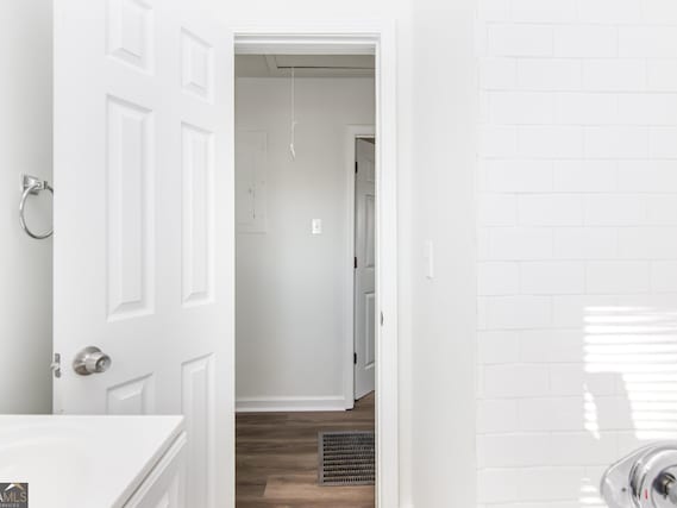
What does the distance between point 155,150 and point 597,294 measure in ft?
4.17

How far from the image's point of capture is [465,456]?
3.17 ft

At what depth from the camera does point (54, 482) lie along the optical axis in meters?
0.72

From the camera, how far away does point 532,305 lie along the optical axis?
0.90 m

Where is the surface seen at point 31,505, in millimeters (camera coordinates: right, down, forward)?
(-521, 426, 675)

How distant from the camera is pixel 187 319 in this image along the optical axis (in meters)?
1.36

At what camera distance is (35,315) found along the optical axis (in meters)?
1.15

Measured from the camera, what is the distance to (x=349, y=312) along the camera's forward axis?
3.01 metres

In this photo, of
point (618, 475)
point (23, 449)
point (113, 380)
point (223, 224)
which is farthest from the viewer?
point (223, 224)

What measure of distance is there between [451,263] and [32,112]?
125cm

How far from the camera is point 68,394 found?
1.04 metres

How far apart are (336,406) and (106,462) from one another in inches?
96.7

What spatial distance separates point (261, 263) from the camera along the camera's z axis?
2.98 meters

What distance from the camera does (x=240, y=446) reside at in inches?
95.5

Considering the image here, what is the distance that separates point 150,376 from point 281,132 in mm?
2145

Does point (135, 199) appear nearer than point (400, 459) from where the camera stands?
Yes

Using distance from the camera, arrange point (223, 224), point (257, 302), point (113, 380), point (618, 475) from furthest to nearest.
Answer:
point (257, 302), point (223, 224), point (113, 380), point (618, 475)

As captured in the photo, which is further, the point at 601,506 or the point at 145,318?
the point at 145,318

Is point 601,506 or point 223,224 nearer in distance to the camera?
point 601,506

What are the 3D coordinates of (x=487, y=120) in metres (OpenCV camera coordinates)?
(0.33, -0.29, 0.89)

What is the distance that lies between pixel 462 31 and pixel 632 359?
855 mm

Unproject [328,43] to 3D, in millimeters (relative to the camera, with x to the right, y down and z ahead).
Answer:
(-40, -865, 1654)

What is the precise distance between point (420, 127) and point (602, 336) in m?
0.90
